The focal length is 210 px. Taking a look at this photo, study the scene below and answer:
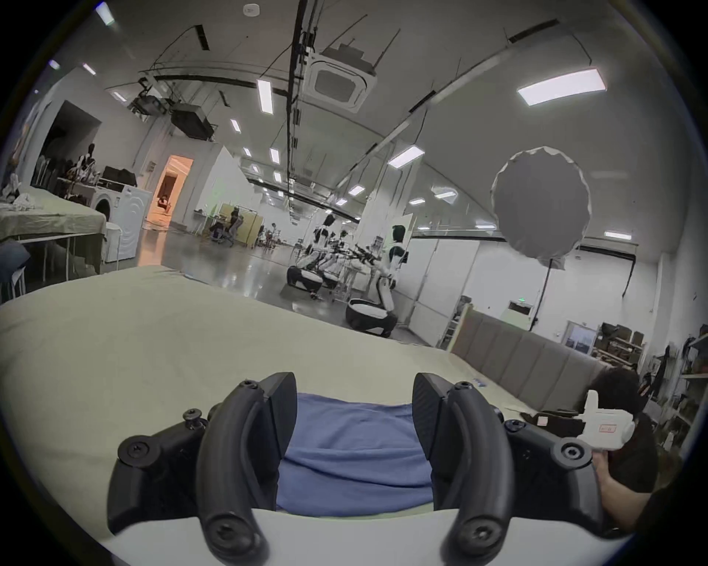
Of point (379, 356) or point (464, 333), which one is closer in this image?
point (379, 356)

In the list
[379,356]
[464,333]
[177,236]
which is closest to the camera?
[379,356]

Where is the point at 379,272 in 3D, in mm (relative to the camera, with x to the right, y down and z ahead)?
(337, -155, 2728)

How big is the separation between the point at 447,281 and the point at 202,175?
7.47 meters

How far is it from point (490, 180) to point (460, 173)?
1111 millimetres

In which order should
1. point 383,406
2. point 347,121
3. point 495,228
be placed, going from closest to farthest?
point 383,406, point 347,121, point 495,228

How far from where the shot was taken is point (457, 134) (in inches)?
169.04

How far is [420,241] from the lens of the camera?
422.3cm

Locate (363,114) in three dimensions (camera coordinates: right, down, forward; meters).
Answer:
(0.276, -5.134, 4.952)

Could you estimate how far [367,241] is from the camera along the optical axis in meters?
6.41

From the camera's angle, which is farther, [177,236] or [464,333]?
[177,236]

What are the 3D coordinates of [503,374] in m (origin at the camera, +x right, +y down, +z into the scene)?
(0.839, 0.509, 0.910)

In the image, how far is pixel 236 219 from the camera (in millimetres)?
5828

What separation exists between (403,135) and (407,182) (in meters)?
1.61

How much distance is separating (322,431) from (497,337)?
1163mm

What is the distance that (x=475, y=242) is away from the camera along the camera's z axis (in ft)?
9.06

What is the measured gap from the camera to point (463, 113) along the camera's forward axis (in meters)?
3.42

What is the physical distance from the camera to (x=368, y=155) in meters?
5.89

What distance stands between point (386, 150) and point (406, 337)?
20.928 feet

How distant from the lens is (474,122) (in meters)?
3.50

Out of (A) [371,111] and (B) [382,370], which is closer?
(B) [382,370]

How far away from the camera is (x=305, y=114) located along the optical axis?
18.386 feet

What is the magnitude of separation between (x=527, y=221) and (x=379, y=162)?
690.0cm
